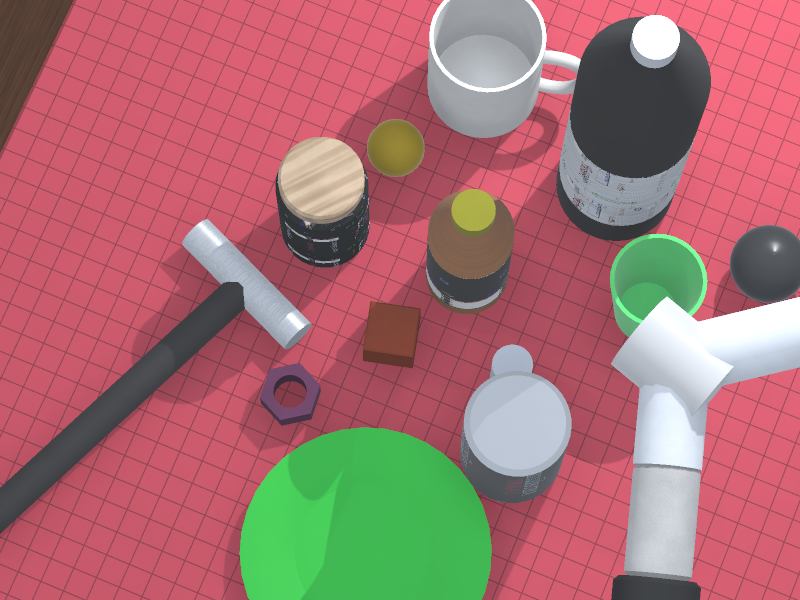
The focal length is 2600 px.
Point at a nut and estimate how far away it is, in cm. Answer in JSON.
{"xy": [287, 376], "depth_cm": 188.3}
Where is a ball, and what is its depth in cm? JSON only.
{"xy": [395, 147], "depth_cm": 190.1}
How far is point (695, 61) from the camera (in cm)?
169.1
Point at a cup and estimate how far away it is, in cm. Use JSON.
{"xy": [655, 278], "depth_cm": 190.5}
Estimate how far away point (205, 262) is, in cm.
190.1
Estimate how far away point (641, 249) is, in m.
1.85
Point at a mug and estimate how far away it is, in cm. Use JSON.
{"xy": [490, 60], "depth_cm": 195.8}
